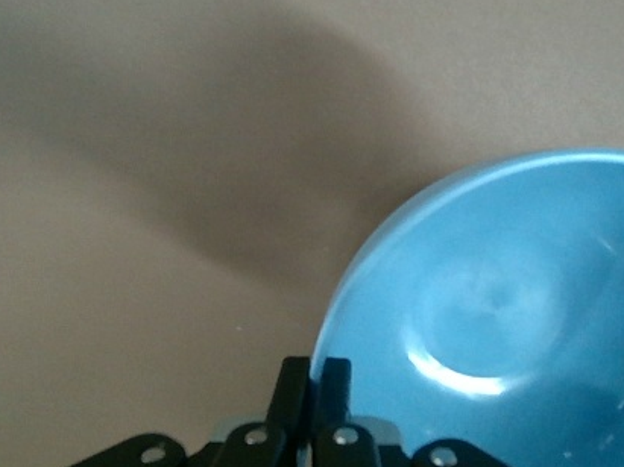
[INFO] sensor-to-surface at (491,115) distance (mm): 310
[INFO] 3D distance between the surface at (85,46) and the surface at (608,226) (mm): 251
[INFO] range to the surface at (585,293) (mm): 191
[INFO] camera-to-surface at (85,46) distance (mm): 292
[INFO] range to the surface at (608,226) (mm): 175
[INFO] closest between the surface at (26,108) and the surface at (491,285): surface at (491,285)
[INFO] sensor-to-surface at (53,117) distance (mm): 303
